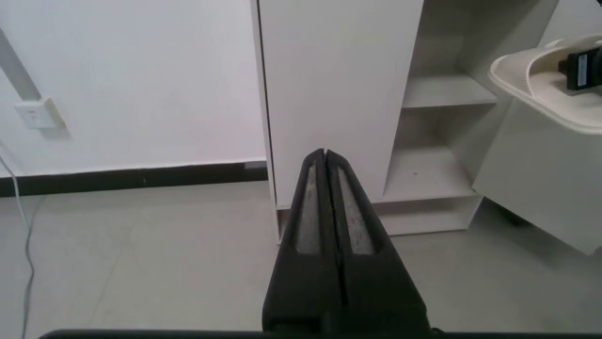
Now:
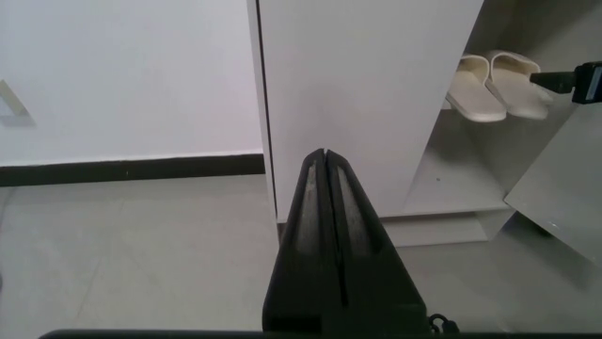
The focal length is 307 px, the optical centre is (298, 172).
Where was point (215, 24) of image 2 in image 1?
[225, 50]
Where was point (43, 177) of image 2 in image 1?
[71, 185]
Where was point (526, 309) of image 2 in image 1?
[498, 283]
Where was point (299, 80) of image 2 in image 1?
[292, 81]
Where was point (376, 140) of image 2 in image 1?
[354, 130]
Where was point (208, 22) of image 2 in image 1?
[219, 48]
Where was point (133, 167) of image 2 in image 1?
[150, 174]
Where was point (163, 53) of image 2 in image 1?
[182, 74]
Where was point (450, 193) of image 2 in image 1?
[424, 183]
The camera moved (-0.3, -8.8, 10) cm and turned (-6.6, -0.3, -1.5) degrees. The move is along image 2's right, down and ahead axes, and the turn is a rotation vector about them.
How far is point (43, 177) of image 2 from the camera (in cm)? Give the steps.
Match in image 1: (71, 185)
Lens distortion: small
Corrected for the turn = (71, 185) rotated by (6.6, 0.3, 1.5) degrees = (73, 144)
Shift in y = 144 - 177 = -33 px
Pixels from centre = 144 - 172 = -28 px
Depth = (focal length × move down - pixels from centre × move ahead) / shift = (307 × (-8.8) - (-28) × 10) / (-33) = (-2701.6 - (-280)) / (-33) = -2421.6 / (-33) = 73.4 cm
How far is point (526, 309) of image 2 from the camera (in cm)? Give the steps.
Match in image 1: (498, 283)
Lens distortion: too large to triangulate
Estimated depth ≈ 57.5 cm
